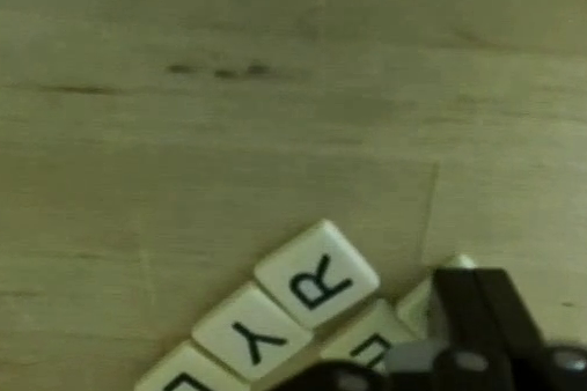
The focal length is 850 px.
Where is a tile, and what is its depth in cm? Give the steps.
Position in the image: (320, 277)
Edges: (279, 302), (356, 250)
Size in the image = √((356 - 279)² + (302 - 250)²) = 93 px
Actual size ≈ 1.9 cm
Distance from the camera = focal length × actual size / size in the image = 850 × 1.9 / 93 = 17.4 cm
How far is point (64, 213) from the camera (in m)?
0.164
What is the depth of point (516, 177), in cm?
16.2
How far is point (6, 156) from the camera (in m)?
0.157
